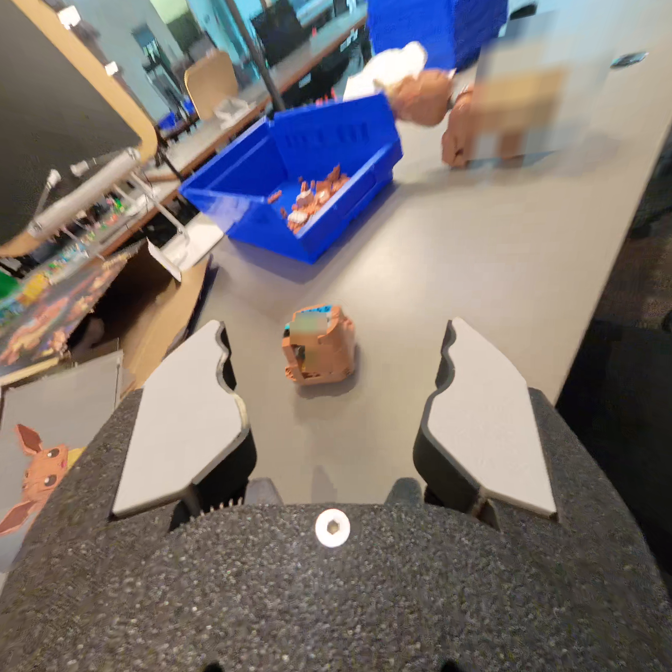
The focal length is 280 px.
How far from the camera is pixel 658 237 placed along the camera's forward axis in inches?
41.47

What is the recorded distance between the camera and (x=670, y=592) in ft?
0.75

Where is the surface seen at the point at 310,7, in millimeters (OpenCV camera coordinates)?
(-432, -5511, 4730)

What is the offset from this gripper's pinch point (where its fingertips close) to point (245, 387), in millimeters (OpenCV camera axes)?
(-93, 63, 148)

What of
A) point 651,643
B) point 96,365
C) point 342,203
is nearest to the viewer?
point 651,643

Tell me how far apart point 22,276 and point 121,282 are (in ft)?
11.85

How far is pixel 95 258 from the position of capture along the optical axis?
1.36 meters

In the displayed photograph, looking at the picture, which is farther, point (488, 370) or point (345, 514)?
point (488, 370)

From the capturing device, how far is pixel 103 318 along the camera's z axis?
524mm

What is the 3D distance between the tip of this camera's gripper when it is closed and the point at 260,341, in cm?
20.1

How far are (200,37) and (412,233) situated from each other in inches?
111.01

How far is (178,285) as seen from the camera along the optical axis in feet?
1.59

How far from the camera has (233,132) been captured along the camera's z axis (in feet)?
5.40

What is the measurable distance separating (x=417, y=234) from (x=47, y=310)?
57.0 centimetres

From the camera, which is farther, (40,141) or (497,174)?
(40,141)

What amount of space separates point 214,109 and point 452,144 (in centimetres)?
201.1

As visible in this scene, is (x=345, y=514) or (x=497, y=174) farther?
(x=497, y=174)

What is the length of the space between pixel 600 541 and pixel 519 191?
0.34 metres

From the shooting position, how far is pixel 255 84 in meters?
2.16

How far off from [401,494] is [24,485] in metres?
0.32

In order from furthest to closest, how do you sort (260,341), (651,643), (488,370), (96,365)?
(260,341) > (96,365) > (488,370) > (651,643)

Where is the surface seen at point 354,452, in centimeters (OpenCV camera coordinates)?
(1.4, 8.7, 21.0)

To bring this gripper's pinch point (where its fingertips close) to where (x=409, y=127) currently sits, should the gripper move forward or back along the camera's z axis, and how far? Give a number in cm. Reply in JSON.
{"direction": "forward", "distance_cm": 34.7}

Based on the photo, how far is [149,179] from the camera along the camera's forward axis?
1816mm

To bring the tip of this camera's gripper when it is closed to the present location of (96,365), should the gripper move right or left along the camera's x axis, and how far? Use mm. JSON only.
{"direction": "left", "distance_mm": 208}

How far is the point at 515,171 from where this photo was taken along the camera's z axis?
1.036 feet

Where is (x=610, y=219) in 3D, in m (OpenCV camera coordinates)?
(0.229, -0.097, 0.235)
